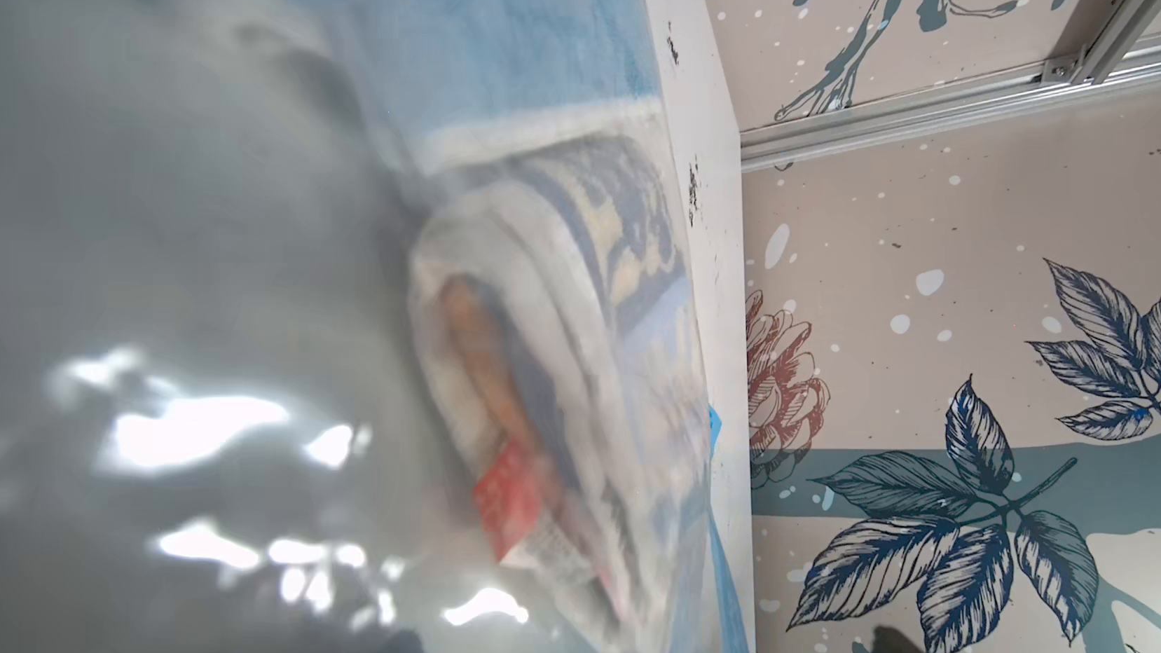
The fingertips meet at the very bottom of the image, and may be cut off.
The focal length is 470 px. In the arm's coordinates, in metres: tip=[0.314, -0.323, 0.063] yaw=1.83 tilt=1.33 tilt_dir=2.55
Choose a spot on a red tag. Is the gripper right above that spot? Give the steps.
Red tag: pixel (513, 524)
Spot straight below the gripper: (449, 629)
Gap right in the picture: about 0.022 m
Gap up in the picture: about 0.021 m
Picture right, in the arm's axes = (cos(yaw), sin(yaw)) = (cos(1.83), sin(1.83)) = (-0.256, 0.967)
Picture up, in the arm's axes = (-sin(yaw), cos(yaw)) = (-0.967, -0.256)
Move = gap right * picture right + gap up * picture up = 0.022 * (-0.256, 0.967) + 0.021 * (-0.967, -0.256) = (-0.026, 0.016) m
New position = tip + move = (0.314, -0.323) + (-0.026, 0.016) = (0.288, -0.307) m
Distance to move = sqrt((-0.026)^2 + 0.016^2) = 0.031 m
Lined up (within 0.02 m)? 0.031 >= 0.02, so no
